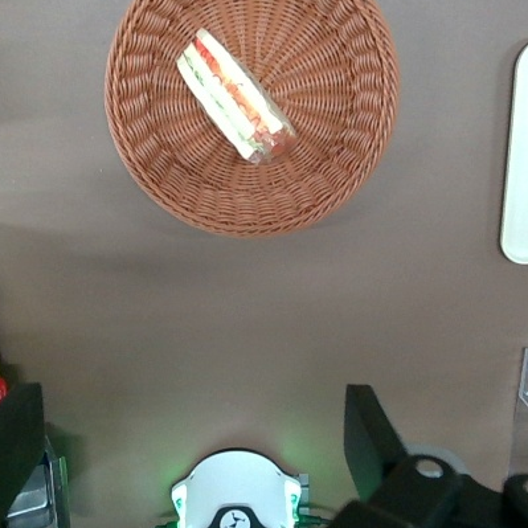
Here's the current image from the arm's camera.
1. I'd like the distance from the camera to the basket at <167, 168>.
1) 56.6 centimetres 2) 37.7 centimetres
1
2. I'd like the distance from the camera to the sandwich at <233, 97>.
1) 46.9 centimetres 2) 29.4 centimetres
1
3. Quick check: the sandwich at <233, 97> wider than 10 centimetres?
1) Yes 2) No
2
